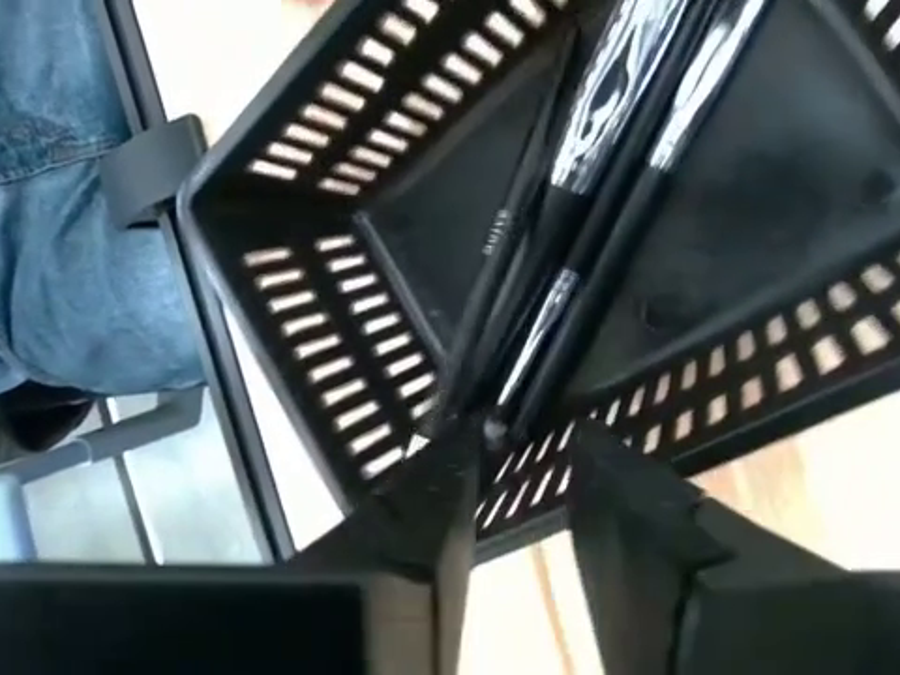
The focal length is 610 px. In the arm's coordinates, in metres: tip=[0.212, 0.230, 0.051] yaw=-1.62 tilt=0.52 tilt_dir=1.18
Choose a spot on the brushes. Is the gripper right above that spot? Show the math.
Brushes: at (584, 246)
Going straight down, the gripper lands at: (608, 376)
Offset right in the picture ≈ -0.006 m
Offset up in the picture ≈ 0.033 m
Picture right, in the arm's axes = (cos(yaw), sin(yaw)) = (cos(-1.62), sin(-1.62)) = (-0.049, -0.999)
Picture up, in the arm's axes = (-sin(yaw), cos(yaw)) = (0.999, -0.049)
Move = offset right * picture right + offset up * picture up = -0.006 * (-0.049, -0.999) + 0.033 * (0.999, -0.049) = (0.033, 0.004) m
Goal = tip + move = (0.212, 0.230) + (0.033, 0.004) = (0.245, 0.234) m
Distance to move = sqrt(0.033^2 + 0.004^2) = 0.033 m
Lined up (within 0.02 m)? 0.033 >= 0.02, so no
